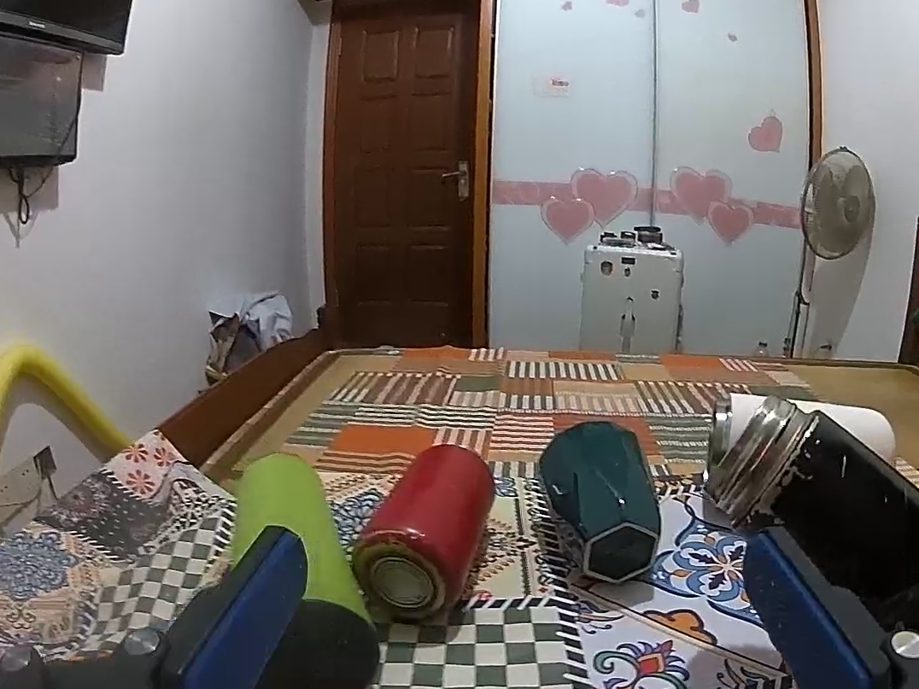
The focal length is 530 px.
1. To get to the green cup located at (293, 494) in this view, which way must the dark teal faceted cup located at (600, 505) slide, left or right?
Left.
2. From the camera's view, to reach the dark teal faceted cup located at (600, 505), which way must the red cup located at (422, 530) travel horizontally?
Right.
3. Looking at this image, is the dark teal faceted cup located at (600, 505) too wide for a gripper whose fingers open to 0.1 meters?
No.
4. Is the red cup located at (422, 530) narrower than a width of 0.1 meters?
Yes.
